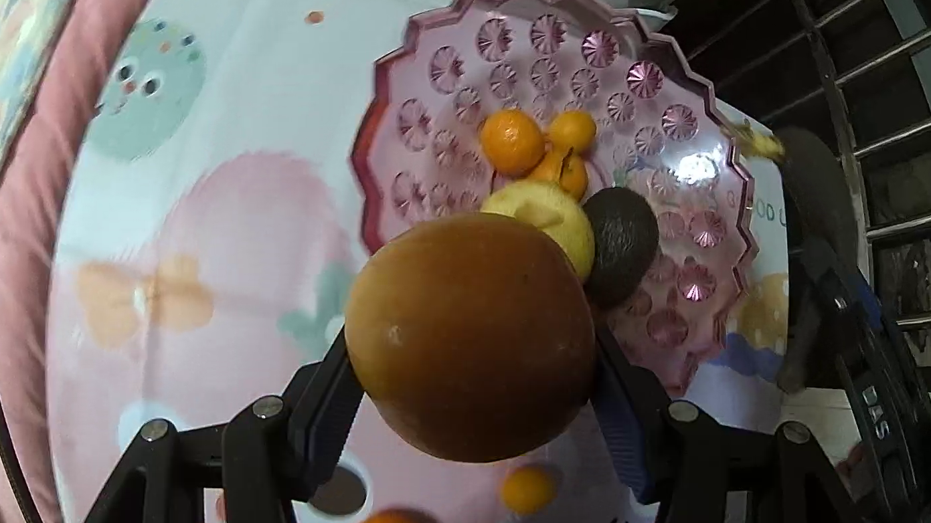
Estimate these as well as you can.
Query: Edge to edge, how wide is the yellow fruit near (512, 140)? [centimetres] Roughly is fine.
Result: 4 cm
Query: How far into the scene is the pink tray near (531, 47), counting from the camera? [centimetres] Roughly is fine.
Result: 26 cm
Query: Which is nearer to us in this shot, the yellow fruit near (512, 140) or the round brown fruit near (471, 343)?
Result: the round brown fruit
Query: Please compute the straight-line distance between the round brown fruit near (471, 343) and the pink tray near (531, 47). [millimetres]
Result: 234 mm
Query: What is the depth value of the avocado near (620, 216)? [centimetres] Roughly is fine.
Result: 23 cm
